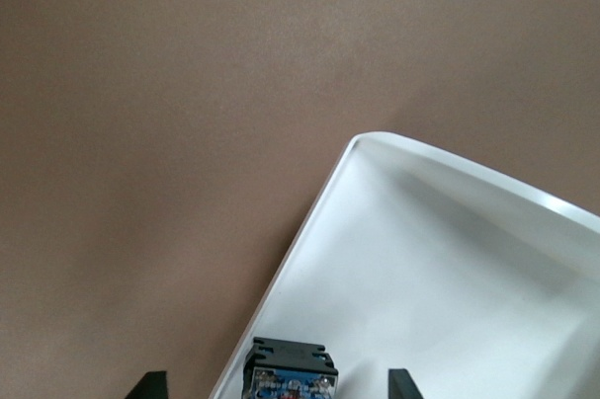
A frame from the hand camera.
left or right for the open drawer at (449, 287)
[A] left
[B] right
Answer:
B
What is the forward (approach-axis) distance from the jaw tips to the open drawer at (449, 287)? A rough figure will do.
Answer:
15 millimetres
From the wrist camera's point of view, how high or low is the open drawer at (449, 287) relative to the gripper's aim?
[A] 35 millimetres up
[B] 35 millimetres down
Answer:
A
